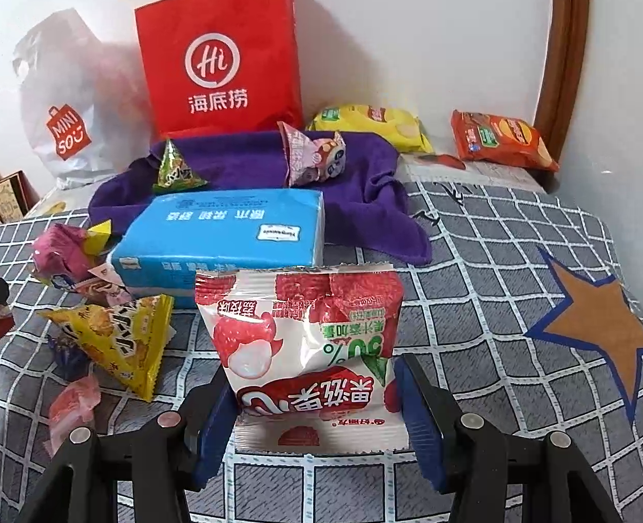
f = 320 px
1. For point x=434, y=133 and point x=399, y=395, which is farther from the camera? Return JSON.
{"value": "point x=434, y=133"}
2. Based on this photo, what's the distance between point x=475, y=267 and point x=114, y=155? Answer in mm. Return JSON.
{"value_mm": 536}
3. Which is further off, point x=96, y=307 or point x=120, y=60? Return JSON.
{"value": "point x=120, y=60"}
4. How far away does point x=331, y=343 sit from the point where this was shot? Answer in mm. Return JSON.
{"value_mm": 84}
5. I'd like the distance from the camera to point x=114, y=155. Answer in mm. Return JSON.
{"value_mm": 421}
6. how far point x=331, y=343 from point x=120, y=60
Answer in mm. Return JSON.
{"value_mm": 588}
